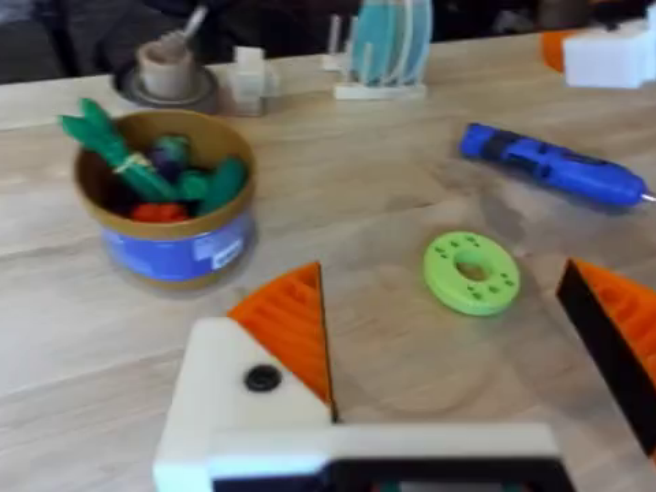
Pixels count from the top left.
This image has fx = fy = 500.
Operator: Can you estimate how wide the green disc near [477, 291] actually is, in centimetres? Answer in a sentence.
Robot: Measured across, the green disc near [477, 291] comes to 8.9 centimeters.
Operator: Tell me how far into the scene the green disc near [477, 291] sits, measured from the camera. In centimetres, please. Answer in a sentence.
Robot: The z-distance from the camera to the green disc near [477, 291] is 44.4 centimeters.
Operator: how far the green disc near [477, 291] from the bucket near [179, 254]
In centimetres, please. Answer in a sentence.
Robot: A straight line from the green disc near [477, 291] to the bucket near [179, 254] would be 25.6 centimeters long.
